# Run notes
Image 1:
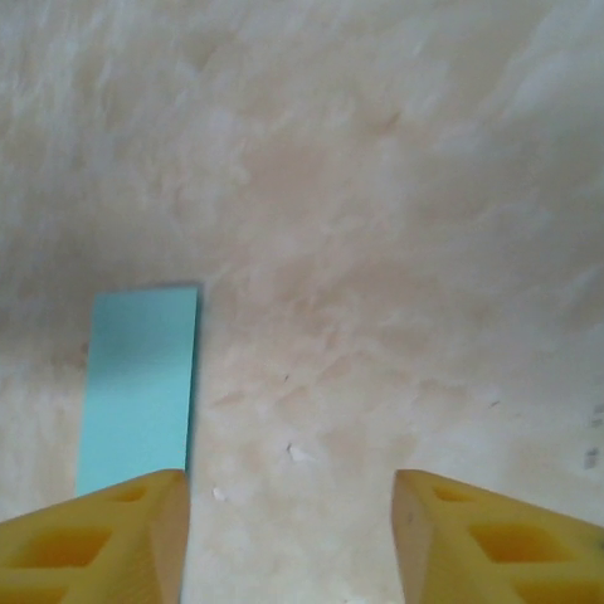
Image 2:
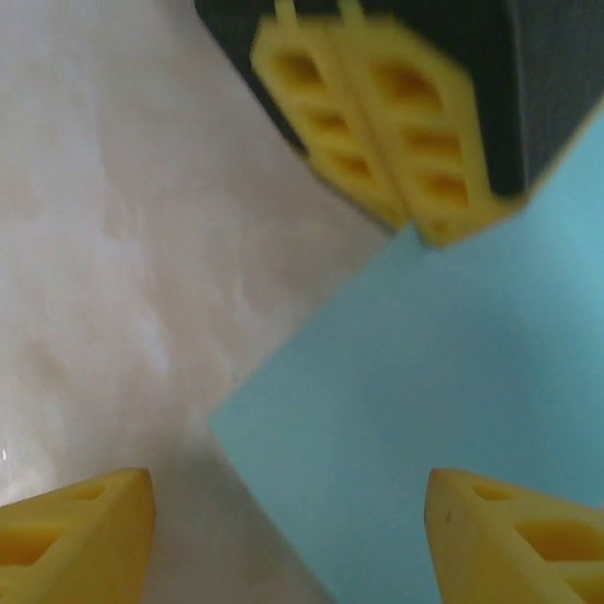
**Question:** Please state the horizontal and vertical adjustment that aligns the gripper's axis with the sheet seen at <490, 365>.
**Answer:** 5.2 cm right and 0.3 cm up

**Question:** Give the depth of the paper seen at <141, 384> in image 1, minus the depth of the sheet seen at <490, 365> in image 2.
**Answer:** 15.9 cm

